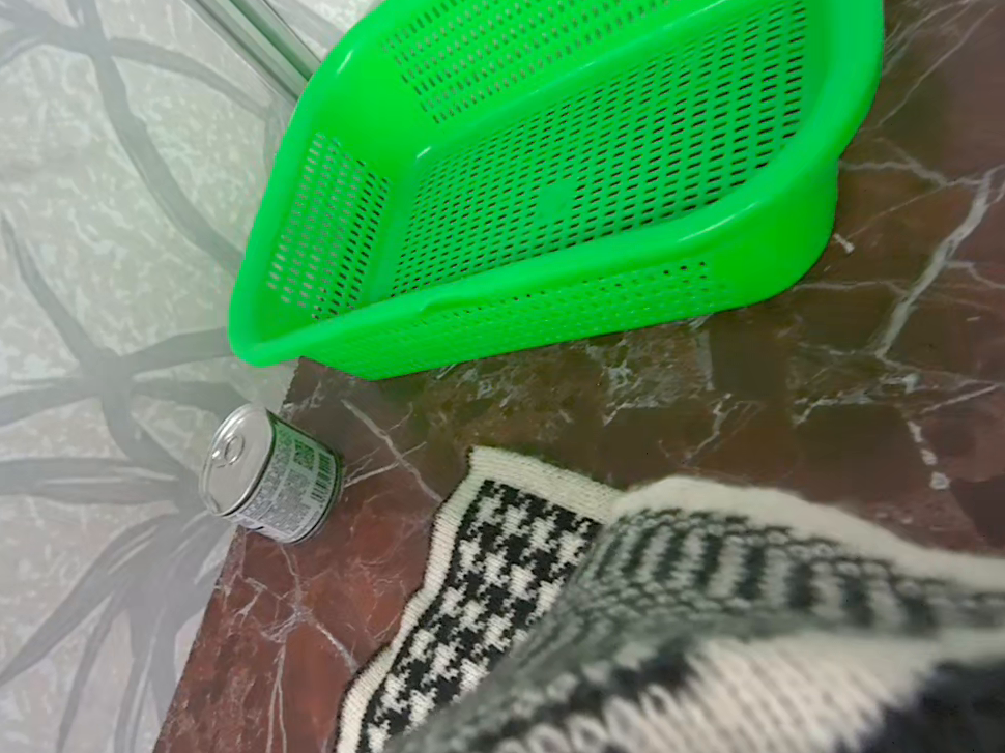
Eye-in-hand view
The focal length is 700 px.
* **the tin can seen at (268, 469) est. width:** 4 in
